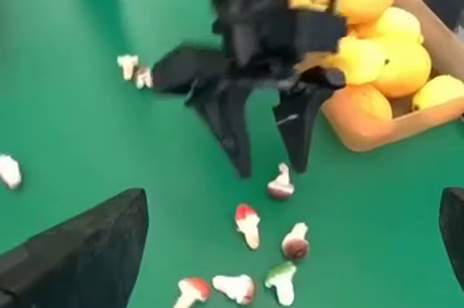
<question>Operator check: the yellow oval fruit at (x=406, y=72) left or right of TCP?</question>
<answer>Right.</answer>
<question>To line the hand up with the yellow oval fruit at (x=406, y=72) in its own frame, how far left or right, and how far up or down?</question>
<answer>You'd move 6.3 inches right and 1.9 inches down.</answer>
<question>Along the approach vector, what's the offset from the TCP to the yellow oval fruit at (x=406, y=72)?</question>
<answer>Around 15.5 inches forward.</answer>
